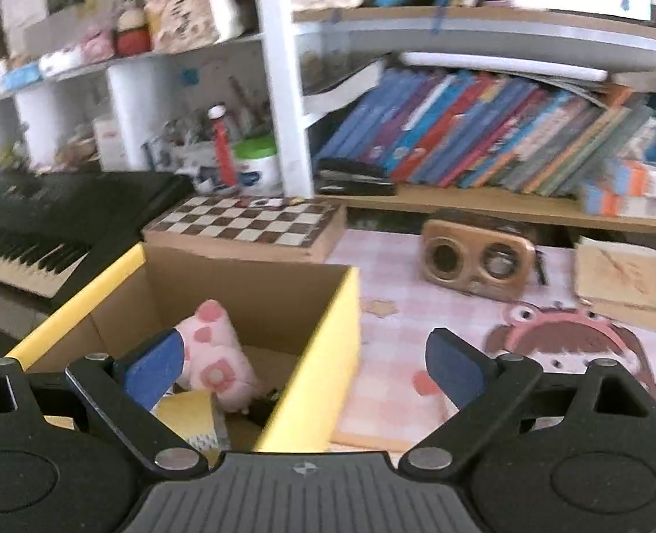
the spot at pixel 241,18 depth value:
58.2 centimeters
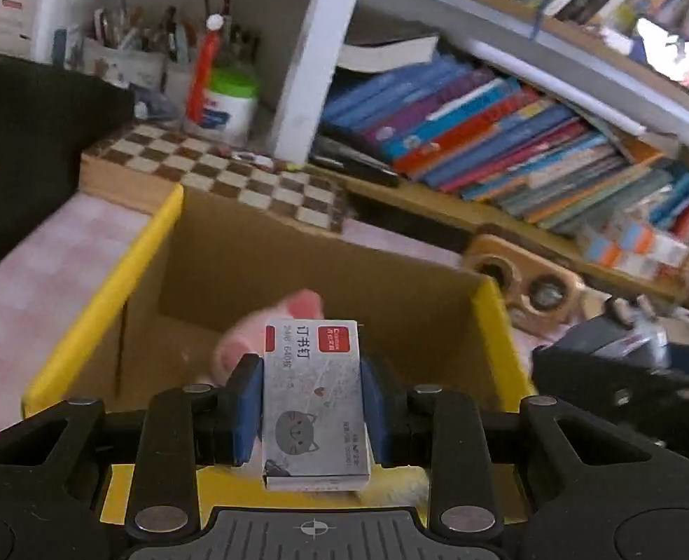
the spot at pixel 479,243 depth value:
54.3 centimeters
